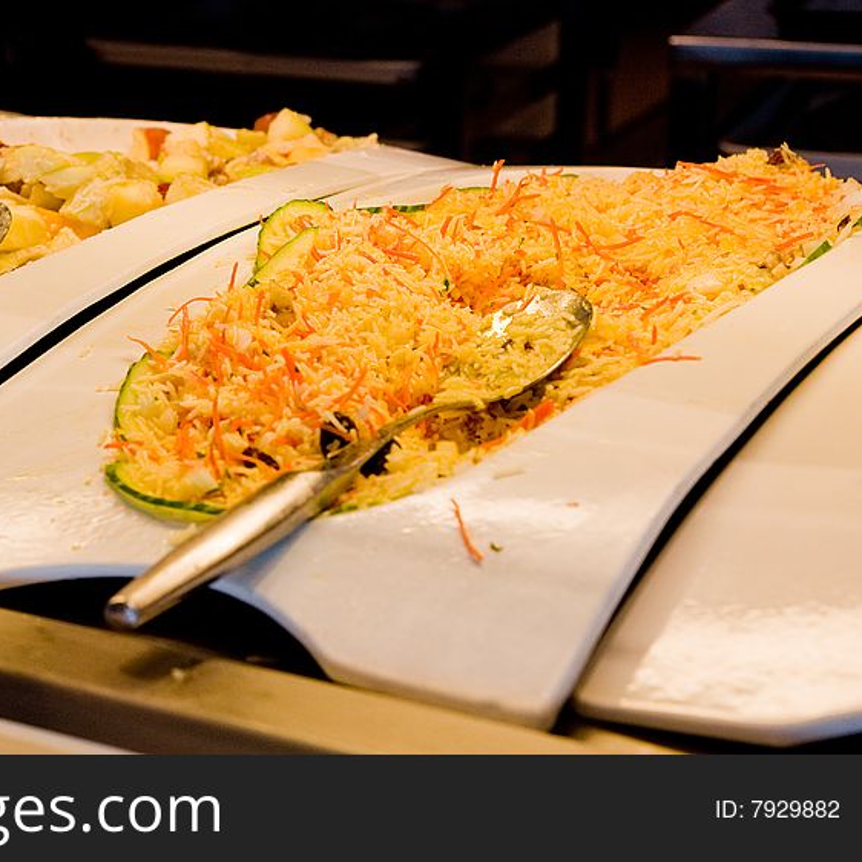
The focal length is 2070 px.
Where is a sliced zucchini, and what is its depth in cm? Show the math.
Location: (126, 470)
Edges: (126, 371), (164, 517)
Size in pixels = √((164 - 126)² + (517 - 371)²) = 151 px
Real size ≈ 6.2 cm
Distance = focal length × real size / size in pixels = 2070 × 6.2 / 151 = 85.0 cm
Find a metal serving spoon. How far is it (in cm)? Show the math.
Location: (310, 493)
Edges: (108, 621), (586, 304)
Size in pixels = √((586 - 108)² + (621 - 304)²) = 574 px
Real size ≈ 22.6 cm
Distance = focal length × real size / size in pixels = 2070 × 22.6 / 574 = 81.5 cm
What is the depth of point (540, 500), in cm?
80.8
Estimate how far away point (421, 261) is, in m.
0.962
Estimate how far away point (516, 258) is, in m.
0.971
